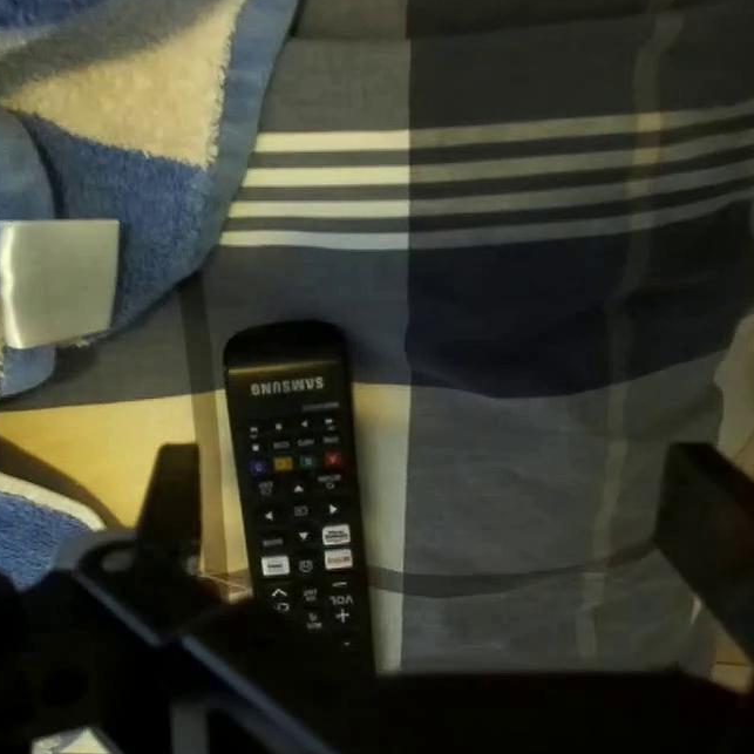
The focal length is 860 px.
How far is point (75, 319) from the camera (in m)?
0.249
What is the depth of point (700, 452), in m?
0.150
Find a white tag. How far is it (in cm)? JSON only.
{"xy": [55, 253], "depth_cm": 23.8}
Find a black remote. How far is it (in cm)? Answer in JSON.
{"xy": [284, 357], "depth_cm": 29.0}
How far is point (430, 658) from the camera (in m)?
0.342
